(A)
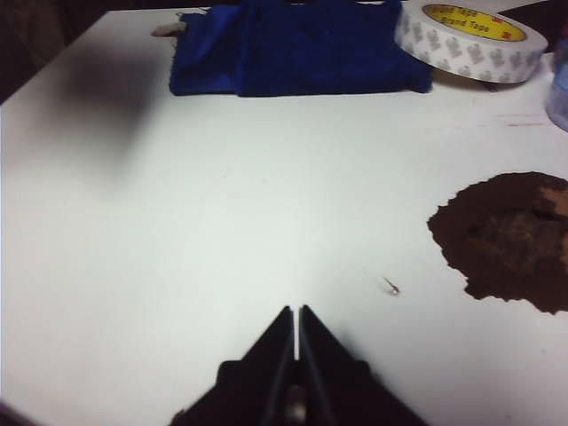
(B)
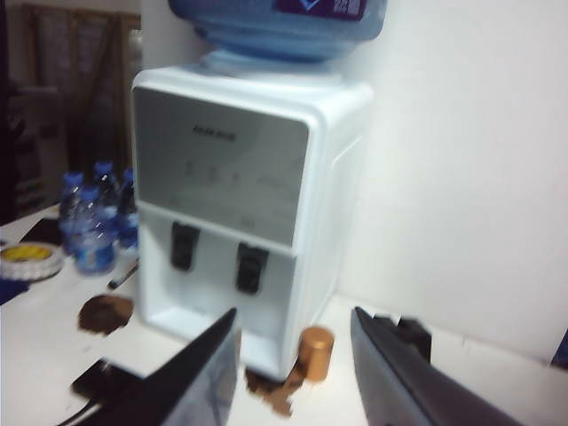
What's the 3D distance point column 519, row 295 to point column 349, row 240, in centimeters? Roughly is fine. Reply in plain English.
29 centimetres or so.

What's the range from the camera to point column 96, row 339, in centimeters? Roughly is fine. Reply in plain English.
60 centimetres or so.

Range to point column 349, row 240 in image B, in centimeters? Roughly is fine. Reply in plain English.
73 centimetres.

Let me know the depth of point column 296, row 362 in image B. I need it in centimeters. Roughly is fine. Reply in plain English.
That's 59 centimetres.

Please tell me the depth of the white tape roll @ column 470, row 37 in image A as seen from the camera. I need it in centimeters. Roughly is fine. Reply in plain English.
Looks like 29 centimetres.

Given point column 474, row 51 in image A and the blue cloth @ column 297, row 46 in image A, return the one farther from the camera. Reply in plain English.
The blue cloth @ column 297, row 46 in image A lies farther out.

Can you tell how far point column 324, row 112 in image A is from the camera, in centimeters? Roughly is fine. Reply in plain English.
Estimated at 29 centimetres.

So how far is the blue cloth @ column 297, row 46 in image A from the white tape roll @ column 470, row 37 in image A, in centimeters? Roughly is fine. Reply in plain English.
Around 13 centimetres.

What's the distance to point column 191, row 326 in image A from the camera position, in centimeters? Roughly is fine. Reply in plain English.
I'd say 17 centimetres.

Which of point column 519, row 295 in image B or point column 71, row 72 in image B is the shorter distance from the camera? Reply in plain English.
The nearer one is point column 519, row 295 in image B.

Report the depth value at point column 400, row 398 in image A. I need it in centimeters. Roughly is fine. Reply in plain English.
Close to 15 centimetres.

